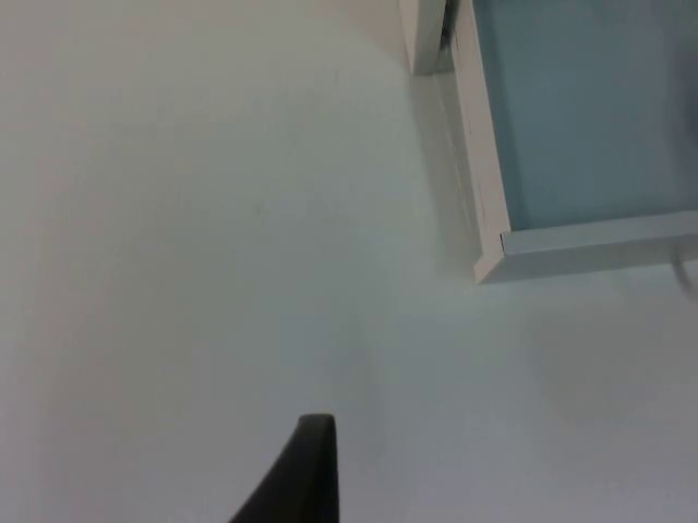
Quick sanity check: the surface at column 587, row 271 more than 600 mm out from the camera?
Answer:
No
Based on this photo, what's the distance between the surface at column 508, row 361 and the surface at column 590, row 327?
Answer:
Around 50 mm, point to point.
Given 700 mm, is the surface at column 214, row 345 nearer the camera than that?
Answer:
Yes
